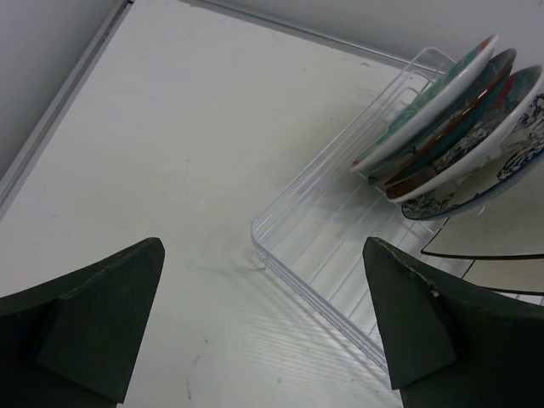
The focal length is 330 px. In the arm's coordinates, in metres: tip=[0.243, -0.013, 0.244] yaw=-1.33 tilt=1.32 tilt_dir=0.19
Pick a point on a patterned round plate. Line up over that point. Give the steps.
Patterned round plate: at (507, 176)
Spot straight below the gripper: (231, 315)
Offset right in the image ~ 0.221 m
Offset up in the image ~ 0.094 m
Image right, in the arm's axes = (cos(yaw), sin(yaw)) = (cos(-1.33), sin(-1.33)) = (0.238, -0.971)
Image up, in the arm's axes = (-sin(yaw), cos(yaw)) = (0.971, 0.238)
Move = offset right * image right + offset up * image up = 0.221 * (0.238, -0.971) + 0.094 * (0.971, 0.238) = (0.144, -0.192) m
New position = tip + move = (0.243, -0.013) + (0.144, -0.192) = (0.387, -0.205) m
Length of the move = sqrt(0.144**2 + (-0.192)**2) = 0.240 m
Lined up already (within 0.02 m)? 0.240 >= 0.02, so no
